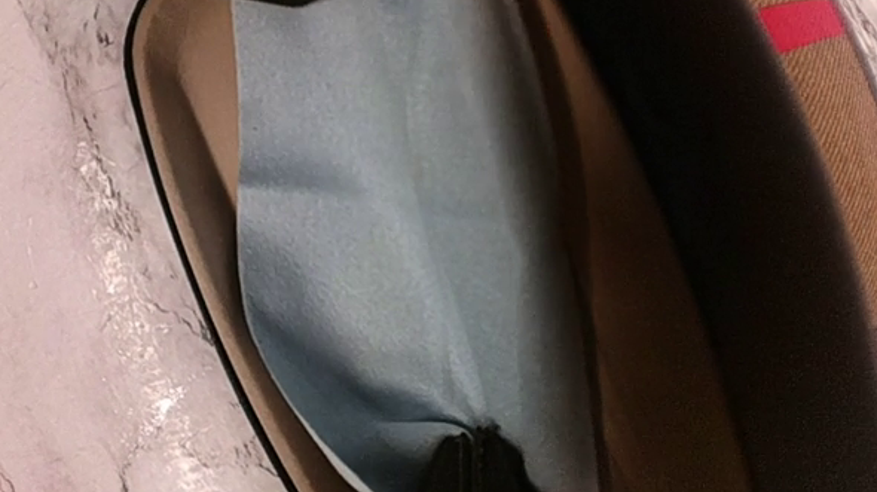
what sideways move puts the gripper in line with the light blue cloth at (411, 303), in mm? Probably 10mm left.
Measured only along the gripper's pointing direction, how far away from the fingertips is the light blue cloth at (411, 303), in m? 0.009m or so.
